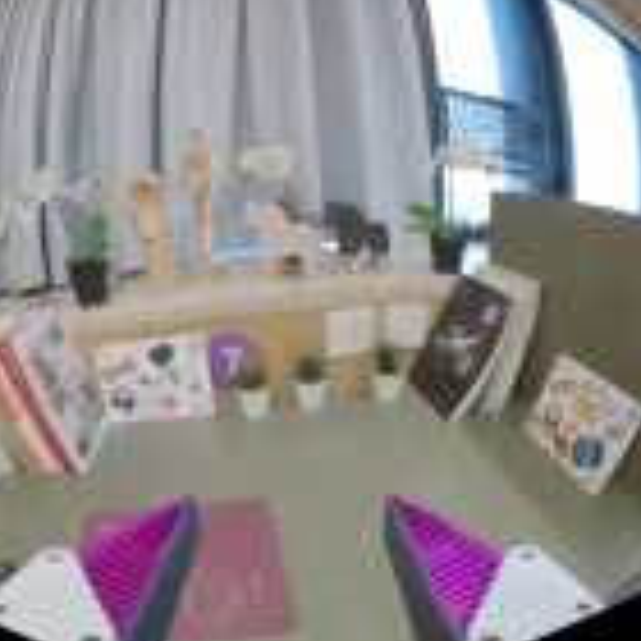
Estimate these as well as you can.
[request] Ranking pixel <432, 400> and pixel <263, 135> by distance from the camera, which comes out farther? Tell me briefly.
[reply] Pixel <263, 135>.
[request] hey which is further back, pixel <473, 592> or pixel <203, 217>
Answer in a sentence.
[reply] Pixel <203, 217> sits farther back.
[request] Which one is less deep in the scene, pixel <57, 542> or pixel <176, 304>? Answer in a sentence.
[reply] It's pixel <57, 542>.
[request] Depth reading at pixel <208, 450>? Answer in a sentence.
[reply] The camera is 61.1 centimeters from pixel <208, 450>.
